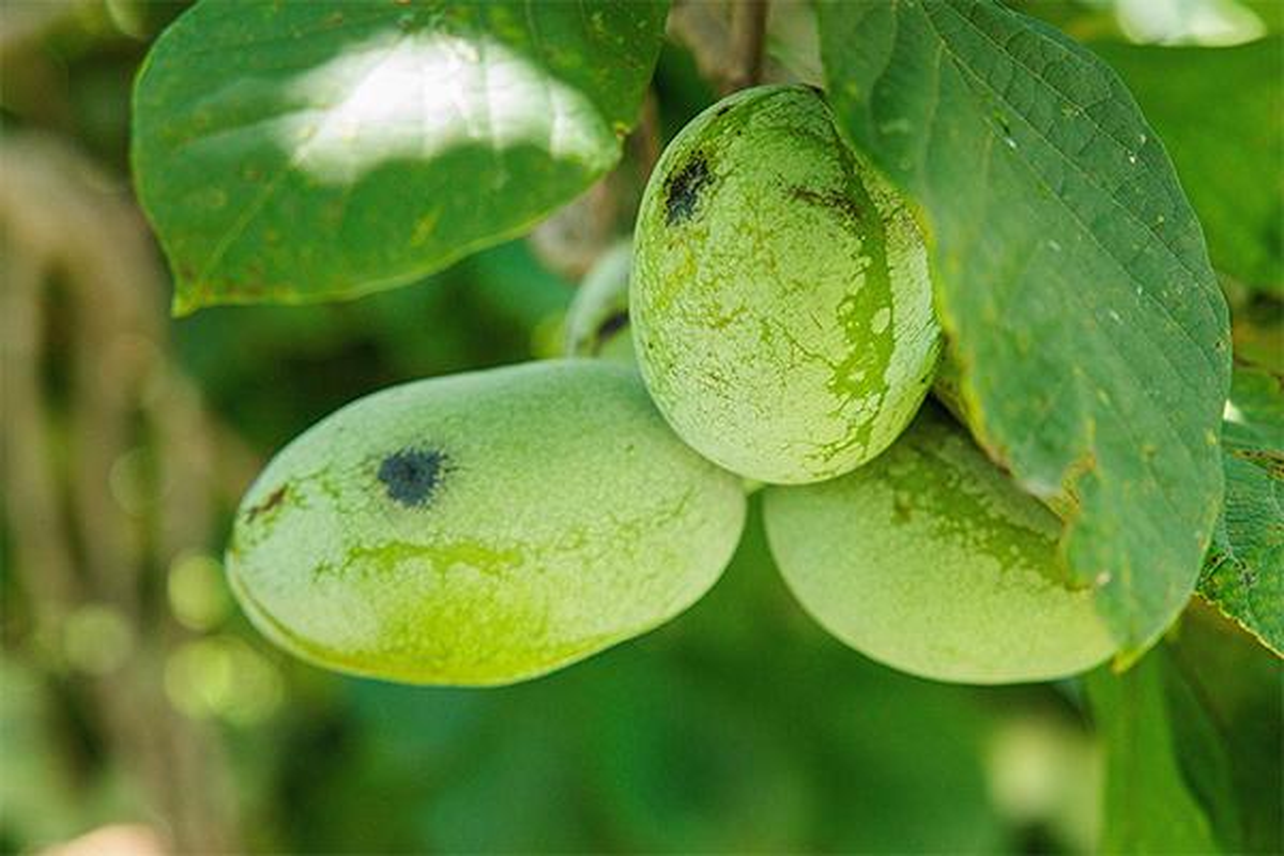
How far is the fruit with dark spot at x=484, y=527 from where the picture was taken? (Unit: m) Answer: 0.43 metres.
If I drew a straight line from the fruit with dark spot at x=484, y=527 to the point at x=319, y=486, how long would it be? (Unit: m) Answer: 0.04 metres.
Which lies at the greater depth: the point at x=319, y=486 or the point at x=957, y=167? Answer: The point at x=319, y=486.
